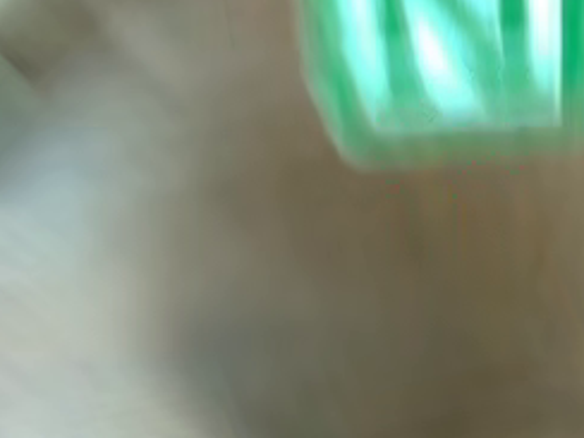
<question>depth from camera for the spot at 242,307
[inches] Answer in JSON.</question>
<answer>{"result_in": 5.2}</answer>
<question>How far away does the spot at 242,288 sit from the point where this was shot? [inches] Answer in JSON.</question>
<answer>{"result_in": 5.2}</answer>
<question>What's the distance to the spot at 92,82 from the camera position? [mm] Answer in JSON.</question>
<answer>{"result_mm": 124}</answer>
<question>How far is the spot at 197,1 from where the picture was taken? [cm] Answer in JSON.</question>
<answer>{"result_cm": 11.8}</answer>
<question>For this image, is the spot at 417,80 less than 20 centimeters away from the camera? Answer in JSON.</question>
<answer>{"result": true}</answer>
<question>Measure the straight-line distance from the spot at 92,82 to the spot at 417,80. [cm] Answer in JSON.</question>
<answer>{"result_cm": 5.8}</answer>
